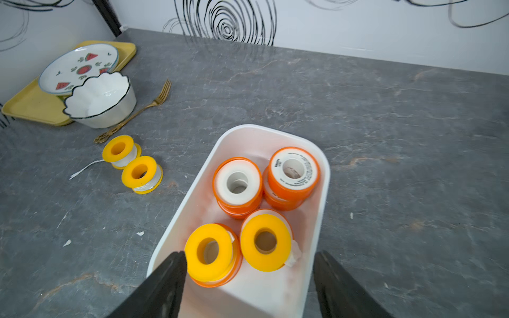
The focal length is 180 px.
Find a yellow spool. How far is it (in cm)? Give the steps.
Pixel: (267, 257)
Edge pixels: (240, 238), (291, 242)
Size in pixels = sqrt((291 - 240)**2 + (242 - 238)**2) = 51 px
Actual size ~ 5.9 cm
Depth = focal length * actual size / size in pixels = 180 * 5.9 / 51 = 20.8 cm
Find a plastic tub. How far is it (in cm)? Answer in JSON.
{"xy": [258, 294], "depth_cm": 22.3}
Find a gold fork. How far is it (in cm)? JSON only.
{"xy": [103, 137], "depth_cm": 37.9}
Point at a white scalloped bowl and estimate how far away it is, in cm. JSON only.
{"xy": [101, 102], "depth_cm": 42.8}
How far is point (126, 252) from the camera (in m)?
0.264
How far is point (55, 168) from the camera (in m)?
0.353
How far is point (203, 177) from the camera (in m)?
0.247
